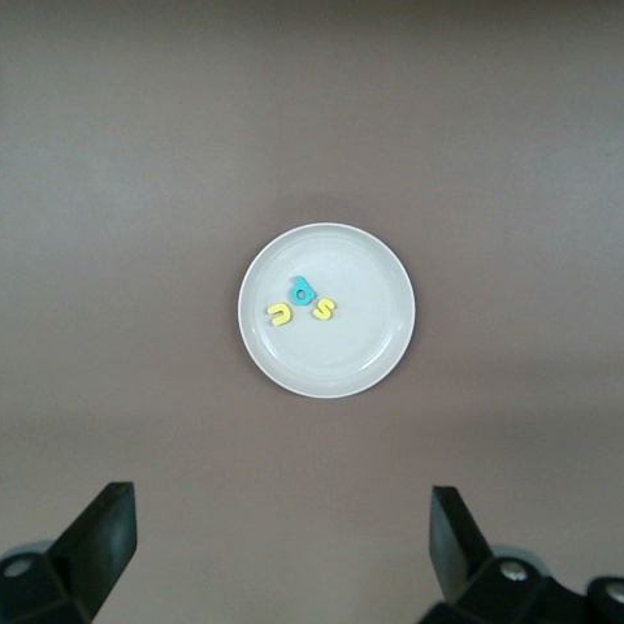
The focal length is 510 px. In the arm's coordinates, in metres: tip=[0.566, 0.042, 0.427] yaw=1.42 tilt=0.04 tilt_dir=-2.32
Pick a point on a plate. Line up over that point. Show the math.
Plate: pixel (333, 356)
Going straight down, the gripper lands at: (318, 330)
Gap right in the image ≈ 0.016 m
Gap up in the image ≈ -0.032 m
Image right, in the arm's axes = (cos(yaw), sin(yaw)) = (cos(1.42), sin(1.42)) = (0.150, 0.989)
Image up, in the arm's axes = (-sin(yaw), cos(yaw)) = (-0.989, 0.150)
Move = gap right × image right + gap up × image up = 0.016 × (0.150, 0.989) + (-0.032) × (-0.989, 0.150) = (0.034, 0.011) m
Target = tip + move = (0.566, 0.042) + (0.034, 0.011) = (0.600, 0.053) m
Length of the move = √(0.034² + 0.011²) = 0.036 m
Lined up to begin with (within 0.02 m)? 0.036 ≥ 0.02, so no
